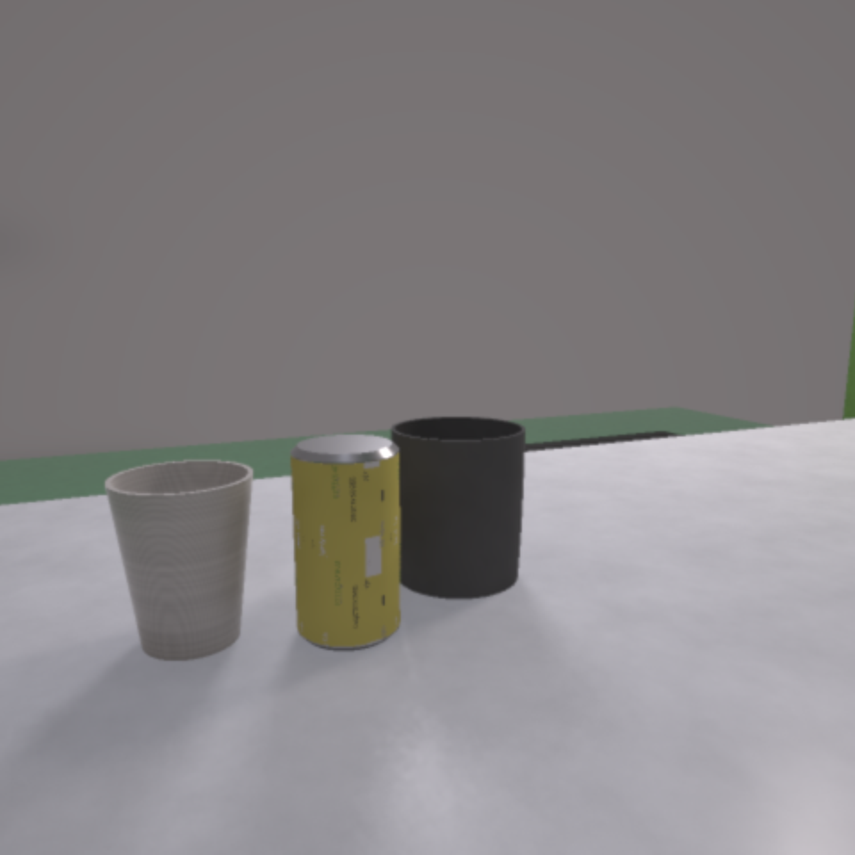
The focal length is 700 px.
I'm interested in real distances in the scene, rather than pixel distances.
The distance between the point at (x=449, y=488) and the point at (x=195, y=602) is 18 cm.
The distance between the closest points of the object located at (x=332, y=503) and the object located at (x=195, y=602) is 2 cm.
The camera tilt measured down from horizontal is 10 degrees.
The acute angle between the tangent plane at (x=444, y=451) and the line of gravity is 0 degrees.
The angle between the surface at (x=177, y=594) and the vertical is 7 degrees.
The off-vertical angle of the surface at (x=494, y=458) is 0 degrees.
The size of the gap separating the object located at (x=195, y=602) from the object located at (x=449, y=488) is 8 cm.
